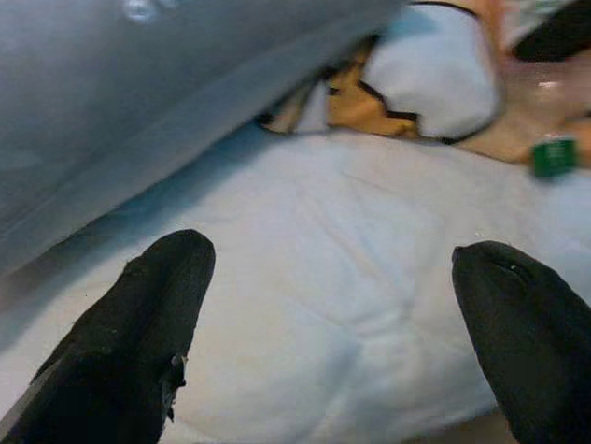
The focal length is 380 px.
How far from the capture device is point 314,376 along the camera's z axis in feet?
0.838

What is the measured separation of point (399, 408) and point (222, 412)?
0.124 meters

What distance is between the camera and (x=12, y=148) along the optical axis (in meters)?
0.207

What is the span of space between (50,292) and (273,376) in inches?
7.21

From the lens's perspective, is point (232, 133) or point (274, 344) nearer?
point (274, 344)

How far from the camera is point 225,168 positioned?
32.0 centimetres

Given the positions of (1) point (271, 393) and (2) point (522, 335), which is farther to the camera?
(1) point (271, 393)

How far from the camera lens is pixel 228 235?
11.47 inches

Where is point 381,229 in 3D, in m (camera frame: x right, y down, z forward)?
(0.063, 0.006, 0.276)

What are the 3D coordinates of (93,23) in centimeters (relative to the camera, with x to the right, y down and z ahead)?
(-10.9, -10.7, 20.4)

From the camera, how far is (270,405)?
0.828 ft

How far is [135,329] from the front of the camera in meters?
0.063

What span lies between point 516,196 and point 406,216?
0.266 ft

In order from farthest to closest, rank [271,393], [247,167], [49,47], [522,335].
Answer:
[247,167] → [271,393] → [49,47] → [522,335]

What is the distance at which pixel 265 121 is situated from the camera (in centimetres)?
32.3

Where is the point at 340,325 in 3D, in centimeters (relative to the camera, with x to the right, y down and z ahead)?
(3.1, 7.2, 26.1)

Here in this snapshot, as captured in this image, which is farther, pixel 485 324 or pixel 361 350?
pixel 361 350

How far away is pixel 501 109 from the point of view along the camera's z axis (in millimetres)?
277

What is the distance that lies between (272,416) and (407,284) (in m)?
0.128

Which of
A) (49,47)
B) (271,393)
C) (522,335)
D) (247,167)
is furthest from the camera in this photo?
(247,167)

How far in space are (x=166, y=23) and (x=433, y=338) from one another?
261 millimetres

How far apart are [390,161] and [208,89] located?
14.6 centimetres

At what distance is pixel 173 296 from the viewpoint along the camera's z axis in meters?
0.075
